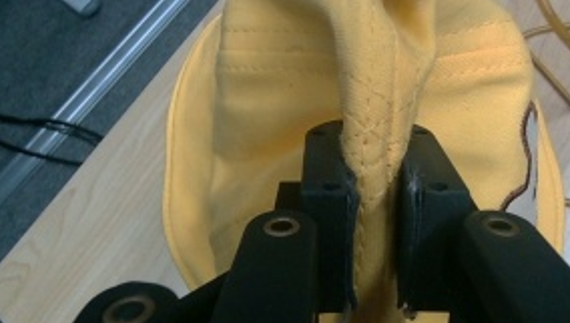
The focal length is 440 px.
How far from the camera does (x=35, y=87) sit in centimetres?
132.6

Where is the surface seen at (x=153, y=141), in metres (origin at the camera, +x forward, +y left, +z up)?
(0.422, 0.122, 0.019)

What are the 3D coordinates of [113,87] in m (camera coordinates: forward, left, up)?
(1.260, 0.476, 0.209)

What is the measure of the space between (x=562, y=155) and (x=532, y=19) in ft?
0.41

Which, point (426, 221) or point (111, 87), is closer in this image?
point (426, 221)

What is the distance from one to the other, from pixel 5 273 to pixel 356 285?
1.413ft

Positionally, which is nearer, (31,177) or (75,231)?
(75,231)

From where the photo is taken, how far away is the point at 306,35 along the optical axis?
0.12 metres

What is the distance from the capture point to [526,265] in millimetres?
62

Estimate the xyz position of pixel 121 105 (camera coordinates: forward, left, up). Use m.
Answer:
(1.238, 0.446, 0.156)

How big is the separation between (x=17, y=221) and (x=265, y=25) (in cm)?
129.1

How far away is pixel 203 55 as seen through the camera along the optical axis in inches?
9.16

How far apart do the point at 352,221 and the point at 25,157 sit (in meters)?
1.38

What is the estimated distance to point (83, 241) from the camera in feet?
1.34

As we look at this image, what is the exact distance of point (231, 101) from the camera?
144mm

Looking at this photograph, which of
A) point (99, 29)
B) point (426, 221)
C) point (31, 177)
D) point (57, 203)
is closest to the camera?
point (426, 221)

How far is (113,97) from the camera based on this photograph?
125.1 centimetres

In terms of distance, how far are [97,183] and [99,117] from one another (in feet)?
2.94

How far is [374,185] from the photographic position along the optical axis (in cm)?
8.7

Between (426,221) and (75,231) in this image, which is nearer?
(426,221)

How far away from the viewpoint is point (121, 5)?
52.93 inches

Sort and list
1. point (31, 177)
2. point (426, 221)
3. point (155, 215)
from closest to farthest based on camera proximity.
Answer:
1. point (426, 221)
2. point (155, 215)
3. point (31, 177)

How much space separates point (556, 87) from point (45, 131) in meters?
1.28
